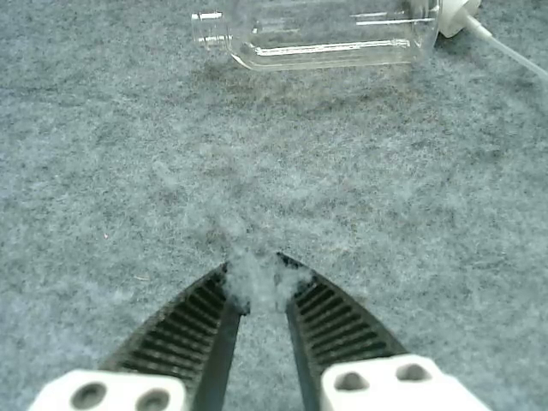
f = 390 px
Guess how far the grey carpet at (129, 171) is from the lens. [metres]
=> Maybe 0.184 m.
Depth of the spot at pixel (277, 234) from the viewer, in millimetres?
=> Around 171 mm.
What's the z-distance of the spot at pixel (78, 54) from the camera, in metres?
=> It's 0.211 m away.
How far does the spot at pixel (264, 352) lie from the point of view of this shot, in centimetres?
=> It's roughly 15.4 cm from the lens.
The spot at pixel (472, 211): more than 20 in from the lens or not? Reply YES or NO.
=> NO
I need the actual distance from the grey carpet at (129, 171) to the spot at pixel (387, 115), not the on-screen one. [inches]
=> Just about 5.0 in.
